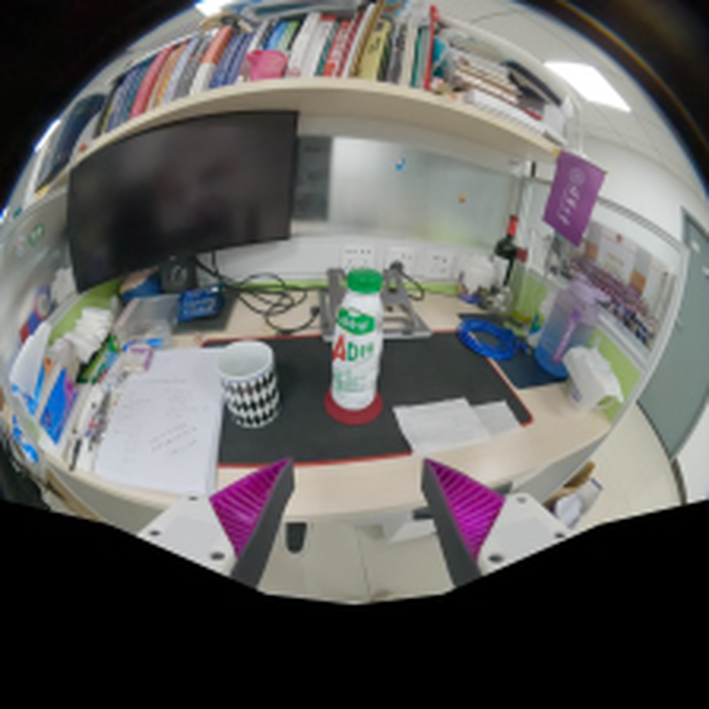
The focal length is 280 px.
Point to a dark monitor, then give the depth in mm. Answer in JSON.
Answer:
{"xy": [185, 197], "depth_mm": 418}

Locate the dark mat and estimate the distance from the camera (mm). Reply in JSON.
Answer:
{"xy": [381, 438], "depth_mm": 369}

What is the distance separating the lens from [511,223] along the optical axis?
2.056ft

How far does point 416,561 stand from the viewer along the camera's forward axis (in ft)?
2.808

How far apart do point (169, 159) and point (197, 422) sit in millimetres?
511

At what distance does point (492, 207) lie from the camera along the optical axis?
66.7 centimetres

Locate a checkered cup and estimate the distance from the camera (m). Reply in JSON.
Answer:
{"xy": [251, 390], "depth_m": 0.325}

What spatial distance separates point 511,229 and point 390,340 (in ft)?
1.624

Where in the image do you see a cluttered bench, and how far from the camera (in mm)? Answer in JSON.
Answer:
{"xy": [381, 476], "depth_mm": 321}

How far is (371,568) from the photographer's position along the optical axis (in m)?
0.838

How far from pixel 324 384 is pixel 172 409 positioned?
0.253 meters

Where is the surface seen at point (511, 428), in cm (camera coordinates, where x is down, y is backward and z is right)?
(12.5, -39.3, 25.6)

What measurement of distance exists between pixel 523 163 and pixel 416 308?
0.590 metres

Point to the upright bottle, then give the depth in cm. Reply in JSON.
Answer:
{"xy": [359, 346], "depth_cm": 34.1}

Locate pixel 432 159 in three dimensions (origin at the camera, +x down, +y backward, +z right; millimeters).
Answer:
(-506, -573, 199)

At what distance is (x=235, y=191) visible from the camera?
1.544 feet

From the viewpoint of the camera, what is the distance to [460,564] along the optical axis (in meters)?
0.064

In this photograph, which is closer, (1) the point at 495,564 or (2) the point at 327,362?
(1) the point at 495,564

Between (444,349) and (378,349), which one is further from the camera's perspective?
(444,349)

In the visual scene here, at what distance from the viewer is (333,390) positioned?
408 mm

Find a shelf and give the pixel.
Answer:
[318,106]

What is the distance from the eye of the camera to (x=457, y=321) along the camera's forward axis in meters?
0.670

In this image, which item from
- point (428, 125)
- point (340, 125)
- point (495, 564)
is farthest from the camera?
point (340, 125)
